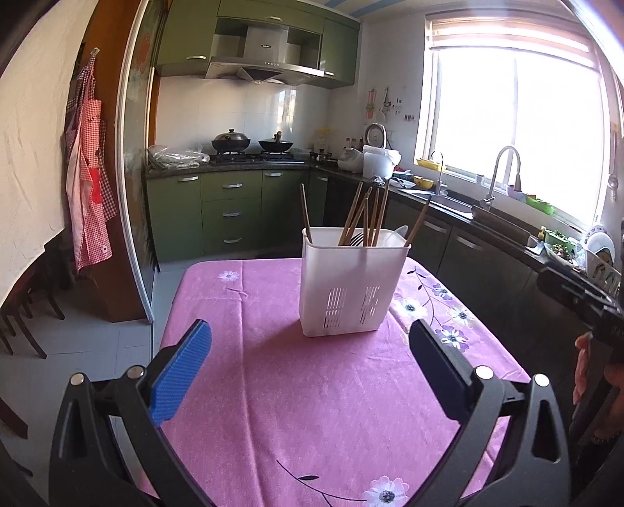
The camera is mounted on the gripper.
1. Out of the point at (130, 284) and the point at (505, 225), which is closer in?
point at (505, 225)
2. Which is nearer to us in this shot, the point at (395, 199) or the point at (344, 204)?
point at (395, 199)
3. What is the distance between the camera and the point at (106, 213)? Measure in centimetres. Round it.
82
